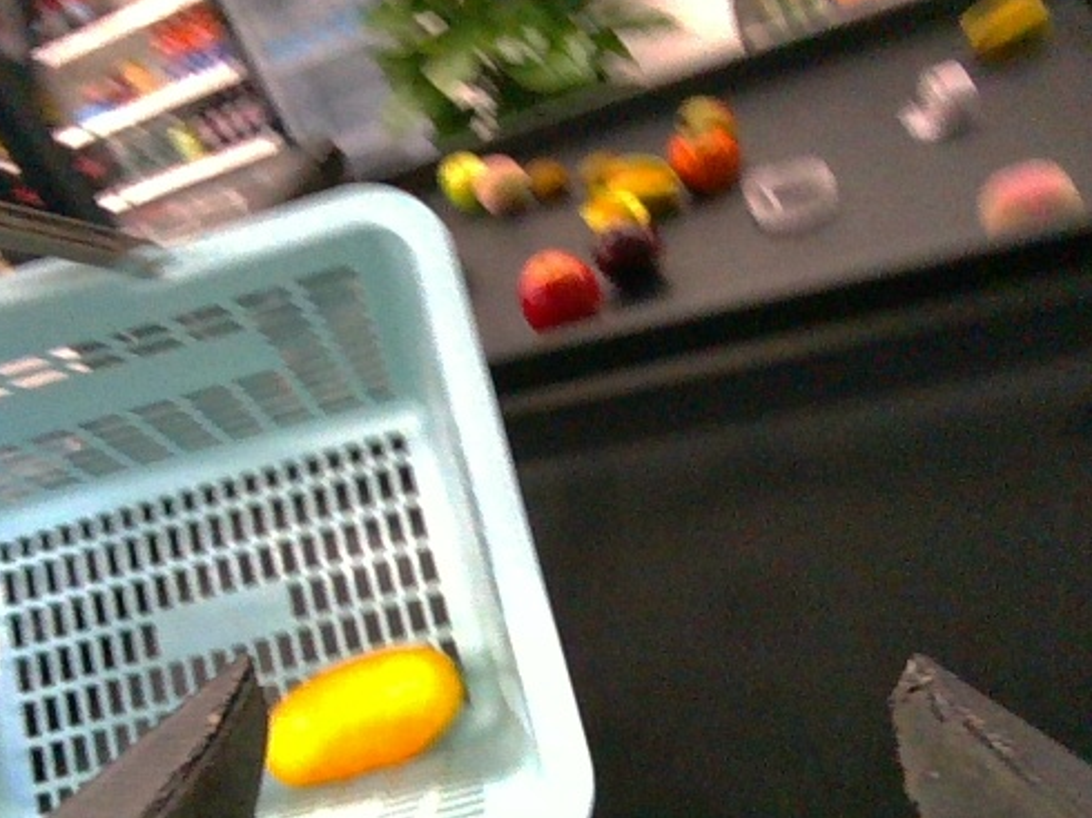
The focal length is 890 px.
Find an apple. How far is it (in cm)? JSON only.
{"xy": [560, 290], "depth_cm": 97.5}
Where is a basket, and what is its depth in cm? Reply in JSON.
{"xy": [232, 455], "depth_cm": 56.4}
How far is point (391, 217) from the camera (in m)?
0.385
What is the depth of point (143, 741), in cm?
8.1
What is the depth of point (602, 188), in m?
1.141
